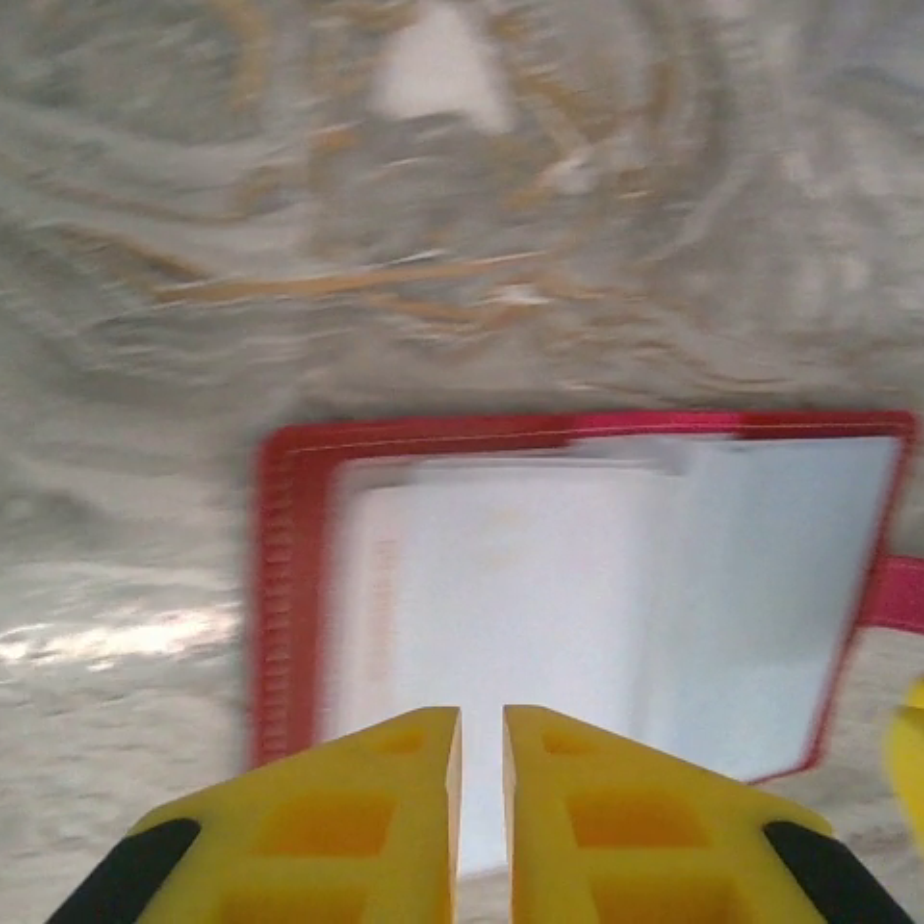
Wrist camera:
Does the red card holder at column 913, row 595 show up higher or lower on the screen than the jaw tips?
higher
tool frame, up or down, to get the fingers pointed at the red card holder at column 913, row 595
down
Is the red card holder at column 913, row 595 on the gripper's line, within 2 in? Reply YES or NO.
NO
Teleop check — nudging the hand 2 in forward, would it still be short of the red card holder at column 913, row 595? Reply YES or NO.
YES
